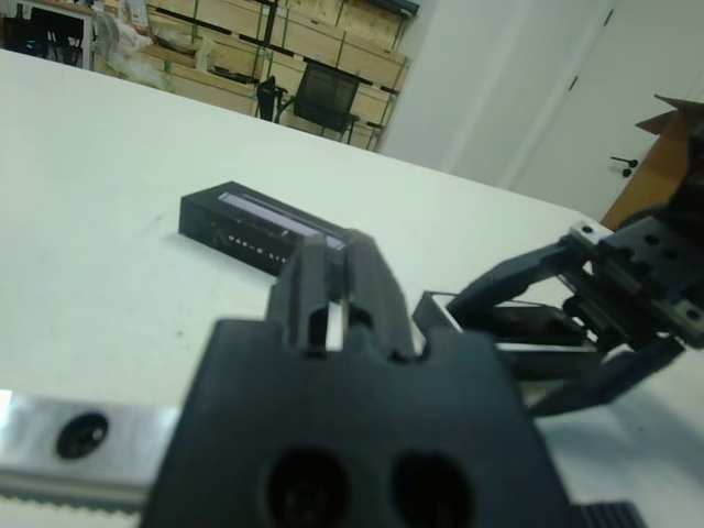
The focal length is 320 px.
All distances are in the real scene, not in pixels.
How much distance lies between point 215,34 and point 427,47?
165.3cm

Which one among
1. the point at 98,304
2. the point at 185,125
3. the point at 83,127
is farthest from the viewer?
the point at 185,125

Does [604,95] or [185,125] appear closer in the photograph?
[185,125]

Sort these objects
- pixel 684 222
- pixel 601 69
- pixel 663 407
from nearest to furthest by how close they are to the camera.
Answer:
pixel 684 222 < pixel 663 407 < pixel 601 69

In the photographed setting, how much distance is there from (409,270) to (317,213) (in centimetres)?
9.9

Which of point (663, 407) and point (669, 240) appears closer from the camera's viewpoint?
point (669, 240)

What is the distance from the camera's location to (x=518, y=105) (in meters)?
2.64

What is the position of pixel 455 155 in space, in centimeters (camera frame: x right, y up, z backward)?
(107.1, 96.0, -282.7)

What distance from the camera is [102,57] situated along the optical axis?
167.7cm

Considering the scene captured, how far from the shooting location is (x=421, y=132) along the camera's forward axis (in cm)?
271.6

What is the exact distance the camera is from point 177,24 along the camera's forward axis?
250.8 centimetres

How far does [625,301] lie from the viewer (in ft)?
0.55

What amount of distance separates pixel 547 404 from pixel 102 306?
0.21 metres

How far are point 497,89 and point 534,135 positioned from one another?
0.54 metres

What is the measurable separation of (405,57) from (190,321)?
3.04 meters

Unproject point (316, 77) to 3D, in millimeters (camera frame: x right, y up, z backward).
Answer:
(-116, 1323, -2280)

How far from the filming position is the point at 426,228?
36.2 centimetres

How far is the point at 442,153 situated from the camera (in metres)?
2.81

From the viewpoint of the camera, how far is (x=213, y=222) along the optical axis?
0.19 m

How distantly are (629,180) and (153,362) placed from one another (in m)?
2.84

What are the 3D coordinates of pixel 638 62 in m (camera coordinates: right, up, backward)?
(2.079, 1.387, -2.119)

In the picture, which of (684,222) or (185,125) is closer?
(684,222)

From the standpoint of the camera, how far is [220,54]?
8.577 feet
